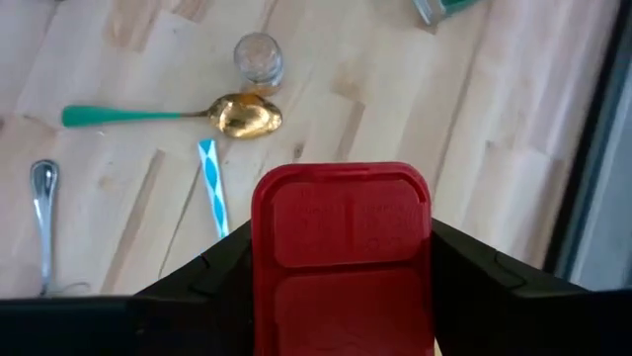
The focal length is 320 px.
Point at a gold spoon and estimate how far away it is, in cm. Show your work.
Location: (242, 114)
Edge pixels: (62, 115), (281, 115)
Apparent size = 281 - 62 = 219 px
True size ≈ 20.1 cm
Depth = focal length × true size / apparent size = 320 × 20.1 / 219 = 29.4 cm
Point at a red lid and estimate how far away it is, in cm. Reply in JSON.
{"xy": [341, 214], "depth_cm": 7.9}
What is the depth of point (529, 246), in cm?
33.0
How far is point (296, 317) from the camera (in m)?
0.075
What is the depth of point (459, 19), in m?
0.334
